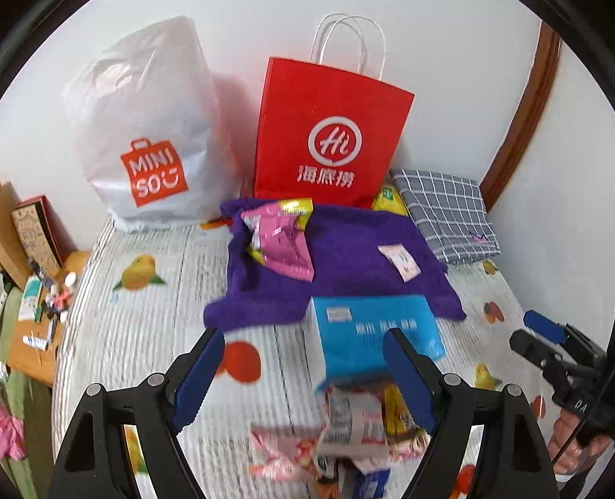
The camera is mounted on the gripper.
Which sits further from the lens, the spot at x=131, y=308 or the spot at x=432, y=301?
spot at x=432, y=301
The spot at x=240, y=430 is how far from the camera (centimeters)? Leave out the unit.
17.8
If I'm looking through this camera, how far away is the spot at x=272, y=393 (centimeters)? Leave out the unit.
21.6
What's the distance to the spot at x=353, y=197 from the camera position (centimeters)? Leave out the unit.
42.7
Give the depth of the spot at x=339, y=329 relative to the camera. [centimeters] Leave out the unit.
22.4
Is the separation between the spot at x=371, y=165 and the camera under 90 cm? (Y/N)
Y.
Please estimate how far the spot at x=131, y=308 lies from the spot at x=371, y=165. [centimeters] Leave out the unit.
42.3
